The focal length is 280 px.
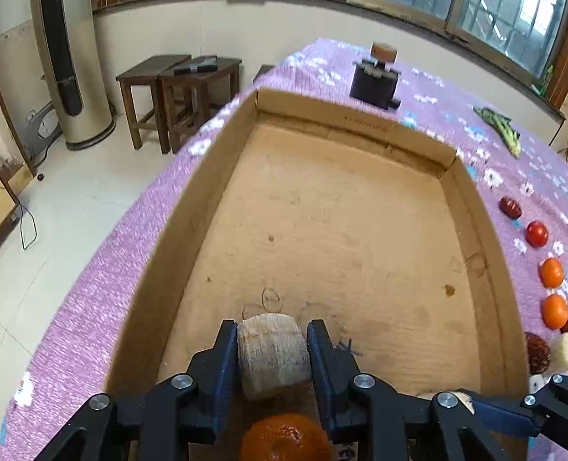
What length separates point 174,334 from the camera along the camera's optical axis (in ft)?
0.403

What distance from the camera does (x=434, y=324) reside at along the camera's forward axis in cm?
14.9

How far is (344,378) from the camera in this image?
0.255 feet

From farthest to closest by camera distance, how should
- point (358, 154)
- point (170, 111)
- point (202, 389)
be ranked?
1. point (170, 111)
2. point (358, 154)
3. point (202, 389)

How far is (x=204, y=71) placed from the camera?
1097 millimetres

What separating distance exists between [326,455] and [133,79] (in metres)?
1.472

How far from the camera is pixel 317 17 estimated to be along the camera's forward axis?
3.344ft

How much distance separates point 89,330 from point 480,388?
0.238m

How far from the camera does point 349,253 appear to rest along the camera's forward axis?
0.559 ft

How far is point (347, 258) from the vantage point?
16.8 cm

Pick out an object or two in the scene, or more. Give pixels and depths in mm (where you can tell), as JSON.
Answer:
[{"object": "pale cylindrical chunk", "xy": [273, 361], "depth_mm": 96}, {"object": "orange", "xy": [284, 454], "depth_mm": 73}, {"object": "wooden knob", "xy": [384, 52], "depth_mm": 291}, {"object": "cardboard tray", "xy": [395, 137], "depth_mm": 238}, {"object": "green vegetable", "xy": [503, 127]}]

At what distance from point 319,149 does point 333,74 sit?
0.817ft

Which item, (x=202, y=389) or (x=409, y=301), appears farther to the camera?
(x=409, y=301)

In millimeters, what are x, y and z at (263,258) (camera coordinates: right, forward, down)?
(-12, 158, 15)

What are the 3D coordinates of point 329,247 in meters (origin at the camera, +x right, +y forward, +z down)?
(0.028, 0.171, 0.010)

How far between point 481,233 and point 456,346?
0.310 feet

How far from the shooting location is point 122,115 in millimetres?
1659

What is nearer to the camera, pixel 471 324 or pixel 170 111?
pixel 471 324
